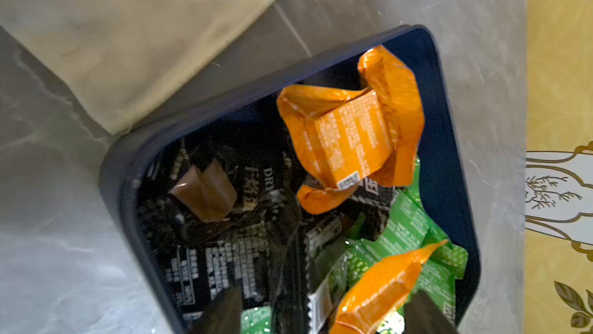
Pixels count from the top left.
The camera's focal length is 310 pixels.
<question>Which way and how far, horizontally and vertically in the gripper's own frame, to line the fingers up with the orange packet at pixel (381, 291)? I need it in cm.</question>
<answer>right 3.1, then down 4.4</answer>
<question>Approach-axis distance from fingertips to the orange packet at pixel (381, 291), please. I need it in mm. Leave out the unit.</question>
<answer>39</answer>
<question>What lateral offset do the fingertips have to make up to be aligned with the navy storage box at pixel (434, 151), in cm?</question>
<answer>right 8.5</answer>
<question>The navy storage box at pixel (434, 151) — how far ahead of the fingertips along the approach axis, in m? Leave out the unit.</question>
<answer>0.133</answer>
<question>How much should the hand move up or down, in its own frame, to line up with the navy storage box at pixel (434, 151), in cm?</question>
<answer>down 2.6</answer>
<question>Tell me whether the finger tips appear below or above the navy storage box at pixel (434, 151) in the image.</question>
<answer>below</answer>
